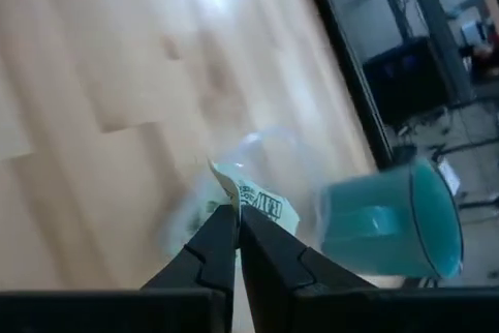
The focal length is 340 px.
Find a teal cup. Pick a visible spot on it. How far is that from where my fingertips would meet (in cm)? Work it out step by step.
Where the fingertips would meet: at (244, 224), depth: about 10.9 cm
Teal cup: at (394, 231), depth: about 27.0 cm
Forward = object depth - fingertip depth = 27.0 - 10.9 = 16.1 cm
Right of the fingertips: about 13.6 cm
Down from the fingertips: about 3.3 cm
Distance = sqrt(forward^2 + right^2 + down^2) = sqrt(16.1^2 + 13.6^2 + 3.3^2) = 21.3 cm
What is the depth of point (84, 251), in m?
0.191
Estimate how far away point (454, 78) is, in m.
2.204
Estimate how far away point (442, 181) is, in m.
0.322
